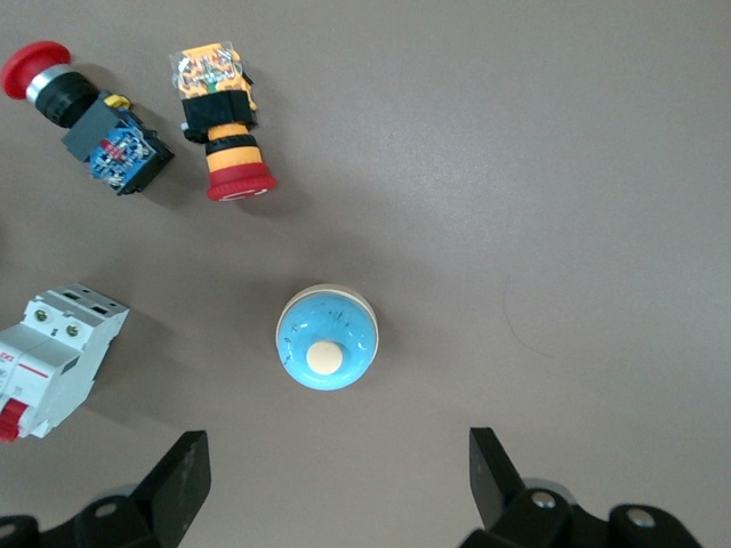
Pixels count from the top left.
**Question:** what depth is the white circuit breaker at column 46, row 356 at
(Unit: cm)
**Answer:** 22.4

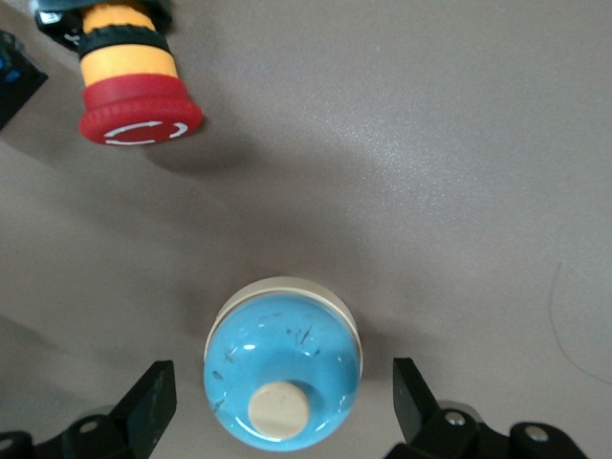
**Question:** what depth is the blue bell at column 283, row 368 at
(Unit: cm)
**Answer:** 12.2

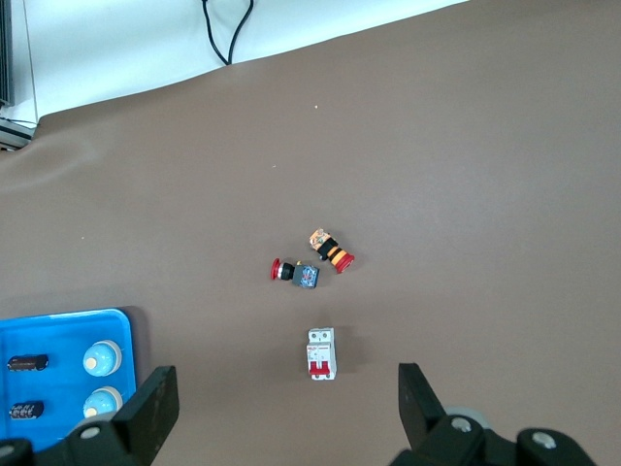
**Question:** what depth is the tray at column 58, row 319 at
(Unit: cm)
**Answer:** 69.9

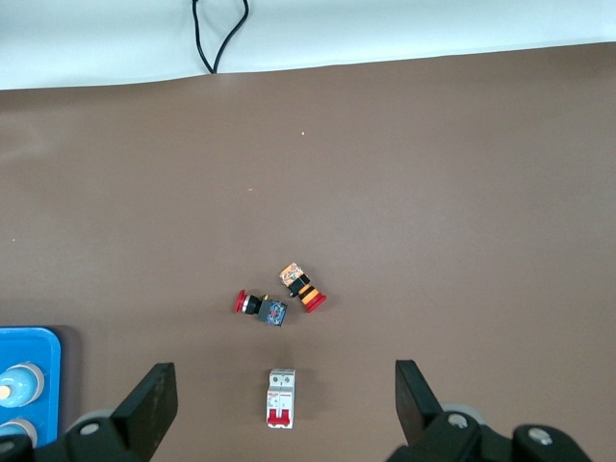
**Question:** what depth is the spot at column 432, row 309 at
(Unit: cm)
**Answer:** 59.3

